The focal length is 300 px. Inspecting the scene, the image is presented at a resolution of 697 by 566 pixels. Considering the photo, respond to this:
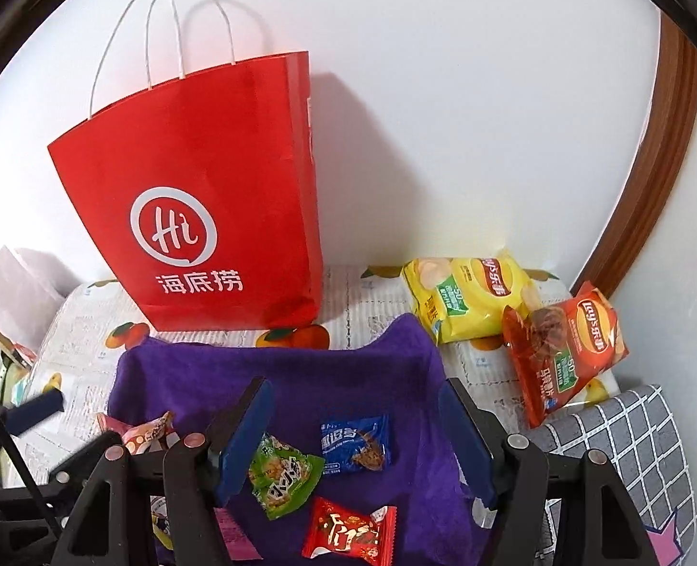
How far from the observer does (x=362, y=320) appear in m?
0.338

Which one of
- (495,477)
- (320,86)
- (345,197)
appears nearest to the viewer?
(495,477)

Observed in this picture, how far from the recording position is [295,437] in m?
0.232

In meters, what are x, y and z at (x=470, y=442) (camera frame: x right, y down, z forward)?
(0.038, 0.048, 0.075)

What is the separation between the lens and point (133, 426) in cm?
20.0

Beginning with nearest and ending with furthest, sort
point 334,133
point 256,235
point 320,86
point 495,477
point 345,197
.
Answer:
point 495,477
point 256,235
point 320,86
point 334,133
point 345,197

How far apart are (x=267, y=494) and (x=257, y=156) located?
23.8cm

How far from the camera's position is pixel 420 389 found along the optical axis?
0.810ft

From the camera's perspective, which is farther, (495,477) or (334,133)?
(334,133)

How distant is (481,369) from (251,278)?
25.1cm

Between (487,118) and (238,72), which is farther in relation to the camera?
(487,118)

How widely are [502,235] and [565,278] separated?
7.73 inches

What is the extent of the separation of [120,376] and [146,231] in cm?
15.9

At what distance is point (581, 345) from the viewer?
0.788 ft

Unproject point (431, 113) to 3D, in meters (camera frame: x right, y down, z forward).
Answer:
(0.084, -0.178, 0.262)

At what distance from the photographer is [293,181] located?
0.191 meters

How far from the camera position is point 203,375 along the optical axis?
0.262 meters

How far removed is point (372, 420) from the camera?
0.768 feet

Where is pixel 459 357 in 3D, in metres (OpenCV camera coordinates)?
(0.121, 0.080, 0.297)

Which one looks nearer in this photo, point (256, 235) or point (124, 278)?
point (256, 235)

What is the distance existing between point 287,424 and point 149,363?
168 mm

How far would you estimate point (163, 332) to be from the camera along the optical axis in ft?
1.051

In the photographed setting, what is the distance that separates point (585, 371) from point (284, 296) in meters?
0.327
